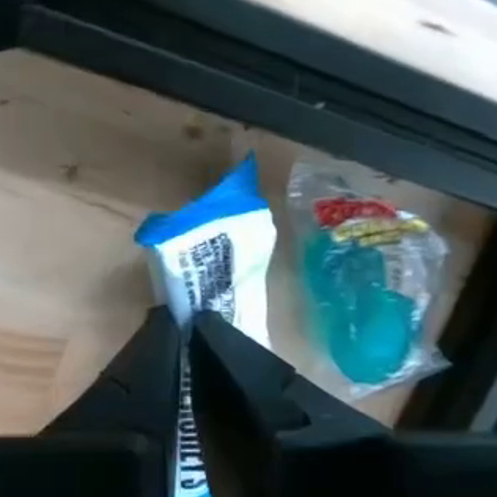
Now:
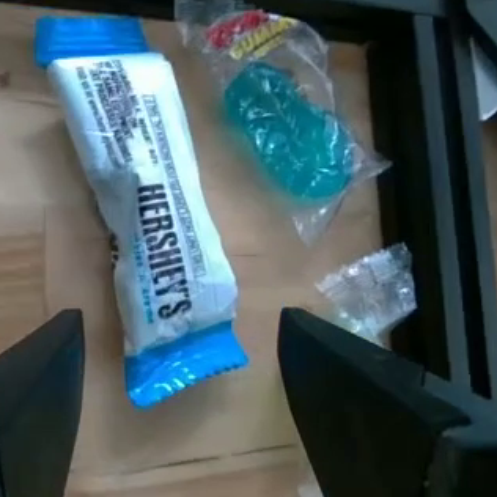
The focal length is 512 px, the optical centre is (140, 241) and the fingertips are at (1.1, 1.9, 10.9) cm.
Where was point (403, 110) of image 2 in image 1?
[495, 321]
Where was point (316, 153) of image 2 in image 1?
[377, 338]
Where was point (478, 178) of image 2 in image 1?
out of view
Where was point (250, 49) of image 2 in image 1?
[359, 235]
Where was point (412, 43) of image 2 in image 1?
out of view
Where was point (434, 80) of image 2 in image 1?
out of view
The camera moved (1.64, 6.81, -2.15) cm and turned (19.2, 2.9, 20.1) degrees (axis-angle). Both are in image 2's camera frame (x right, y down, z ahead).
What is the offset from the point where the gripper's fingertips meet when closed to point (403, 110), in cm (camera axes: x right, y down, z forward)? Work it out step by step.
In image 1: (495, 321)
Lens distortion: small
Corrected for the turn = (495, 321) rotated by (-19.2, -2.9, -20.1) degrees = (517, 368)
Shift in y = 368 − 110 = 258 px
Pixels from centre = 368 − 241 = 127 px
Depth = (focal length × move down − pixels from centre × move ahead) / shift = (512 × 6.81 − 127 × (-2.15)) / 258 = (3486.72 − (-273.05)) / 258 = 3759.77 / 258 = 14.6 cm
Right of the camera = (x − centre x) × depth / focal length = (403 − 140) × 14.6 / 512 = 7.5 cm
Down from the camera = (y − centre y) × depth / focal length = (110 − 241) × 14.6 / 512 = -3.7 cm
From the fingertips = (right, down, depth) − fingertips = (7.5, -3.7, 14.6) − (1.1, 1.9, 10.9) = (6.4, -5.6, 3.7) cm
Between the fingers? no
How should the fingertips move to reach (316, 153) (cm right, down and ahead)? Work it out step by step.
In image 1: (377, 338)
Lens distortion: small
Corrected for the turn = (377, 338) rotated by (-19.2, -2.9, -20.1) degrees = (419, 431)
Shift in y = 431 − 153 = 278 px
Pixels from centre = 431 − 241 = 190 px
Depth = (focal length × move down − pixels from centre × move ahead) / shift = (512 × 6.81 − 190 × (-2.15)) / 278 = (3486.72 − (-408.5)) / 278 = 3895.22 / 278 = 14.0 cm
Right of the camera = (x − centre x) × depth / focal length = (316 − 140) × 14.0 / 512 = 4.8 cm
Down from the camera = (y − centre y) × depth / focal length = (153 − 241) × 14.0 / 512 = -2.4 cm
From the fingertips = (right, down, depth) − fingertips = (4.8, -2.4, 14.0) − (1.1, 1.9, 10.9) = (3.7, -4.3, 3.1) cm
Between the fingers? no
